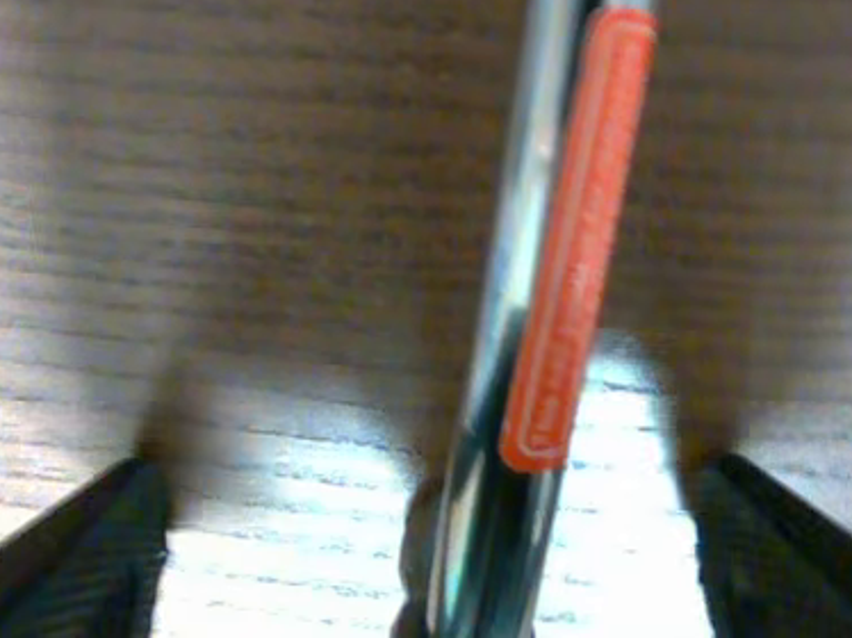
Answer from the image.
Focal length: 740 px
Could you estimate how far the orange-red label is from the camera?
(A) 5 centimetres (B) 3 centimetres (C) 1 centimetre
(A)
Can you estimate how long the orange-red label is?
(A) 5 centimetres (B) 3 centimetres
(B)
